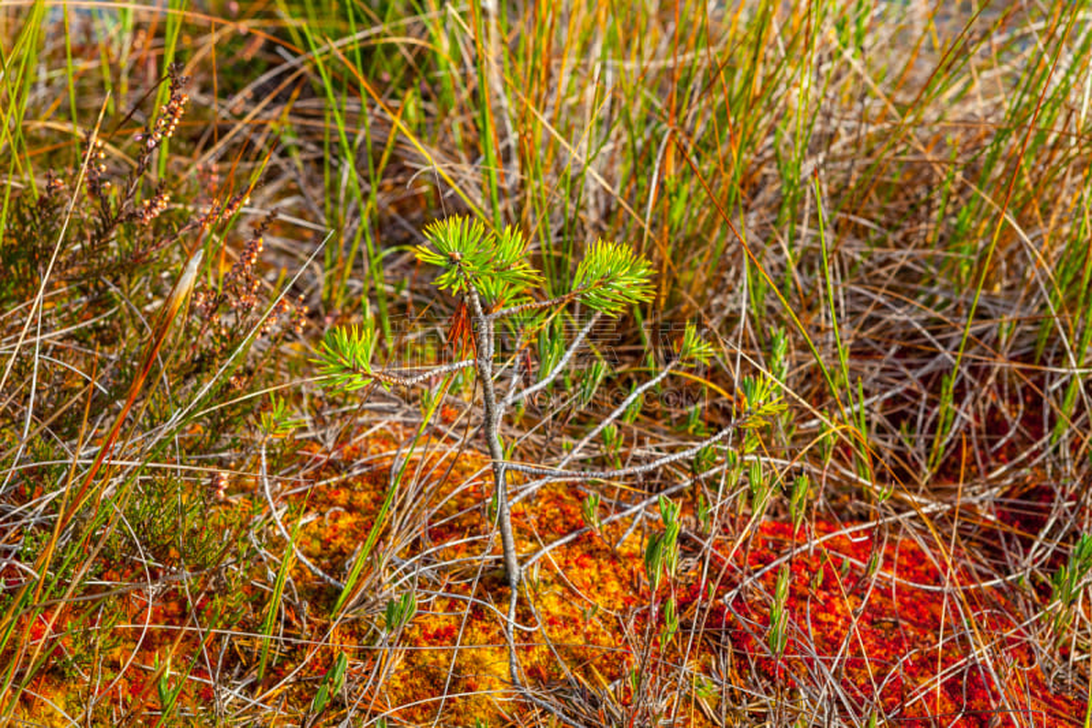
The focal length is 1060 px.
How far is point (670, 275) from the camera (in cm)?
89.8
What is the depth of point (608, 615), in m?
0.672
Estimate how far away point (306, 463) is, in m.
0.736
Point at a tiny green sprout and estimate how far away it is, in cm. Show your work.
Pixel: (780, 613)
Endpoints: (777, 656), (784, 564)
Apparent size = sqrt((784 - 777)**2 + (656 - 564)**2) = 92 px
True size ~ 5.3 cm
Depth = focal length * true size / apparent size = 1060 * 5.3 / 92 = 61.1 cm
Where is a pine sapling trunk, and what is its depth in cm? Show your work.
Pixel: (497, 470)
Endpoints: (475, 290), (519, 683)
Apparent size = sqrt((519 - 475)**2 + (683 - 290)**2) = 395 px
True size ~ 22.4 cm
Depth = focal length * true size / apparent size = 1060 * 22.4 / 395 = 60.1 cm
